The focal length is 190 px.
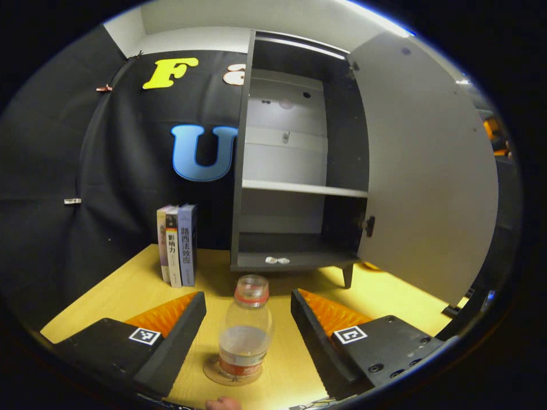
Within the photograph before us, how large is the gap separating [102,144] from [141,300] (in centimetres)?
81.1

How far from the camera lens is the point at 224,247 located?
78.8 cm

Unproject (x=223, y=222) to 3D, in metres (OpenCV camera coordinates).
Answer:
(-0.221, 0.088, 0.777)

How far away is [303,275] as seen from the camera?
0.579 metres

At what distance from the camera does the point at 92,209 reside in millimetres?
540

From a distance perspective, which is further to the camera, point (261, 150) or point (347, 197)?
point (261, 150)

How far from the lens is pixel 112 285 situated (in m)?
0.321

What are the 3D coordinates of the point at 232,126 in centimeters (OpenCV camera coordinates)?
(-17.7, -41.8, 75.9)

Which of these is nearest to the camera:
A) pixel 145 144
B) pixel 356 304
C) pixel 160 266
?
pixel 356 304

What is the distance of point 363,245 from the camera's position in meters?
0.446

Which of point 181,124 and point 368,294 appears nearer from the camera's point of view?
point 368,294

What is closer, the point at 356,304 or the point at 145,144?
the point at 356,304

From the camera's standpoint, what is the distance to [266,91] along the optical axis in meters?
0.621

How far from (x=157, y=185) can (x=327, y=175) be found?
0.721 metres

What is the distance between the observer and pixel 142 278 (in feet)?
1.352

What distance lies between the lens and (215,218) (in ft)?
2.515

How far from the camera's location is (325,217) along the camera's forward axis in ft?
2.245

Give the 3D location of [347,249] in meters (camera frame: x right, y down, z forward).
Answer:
(0.233, 0.154, 0.519)

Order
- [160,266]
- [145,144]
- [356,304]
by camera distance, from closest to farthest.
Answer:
[356,304], [160,266], [145,144]

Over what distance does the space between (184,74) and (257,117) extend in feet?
1.891

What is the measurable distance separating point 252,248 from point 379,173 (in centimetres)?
42.0

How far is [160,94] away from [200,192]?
0.626 metres

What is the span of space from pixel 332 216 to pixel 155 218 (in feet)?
2.416
